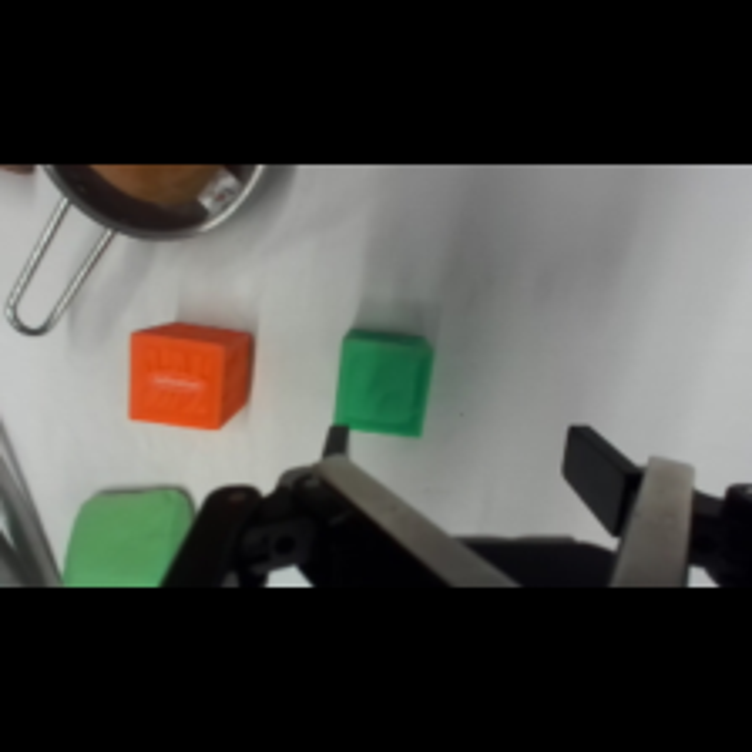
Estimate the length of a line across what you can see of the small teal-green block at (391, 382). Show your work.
Actual span ~ 5.0 cm
Opposite edges: (341, 377), (427, 387)
Apparent span = sqrt((427 - 341)**2 + (387 - 377)**2) = 87 px
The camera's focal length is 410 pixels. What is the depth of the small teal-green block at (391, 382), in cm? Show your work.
Depth = focal length * actual span / apparent span = 410 * 5.0 / 87 = 23.6 cm
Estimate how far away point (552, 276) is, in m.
0.27
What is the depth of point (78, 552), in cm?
27.7
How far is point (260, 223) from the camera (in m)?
0.26
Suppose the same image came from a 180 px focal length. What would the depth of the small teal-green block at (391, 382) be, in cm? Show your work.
Depth = focal length * actual span / apparent span = 180 * 5.0 / 87 = 10.3 cm
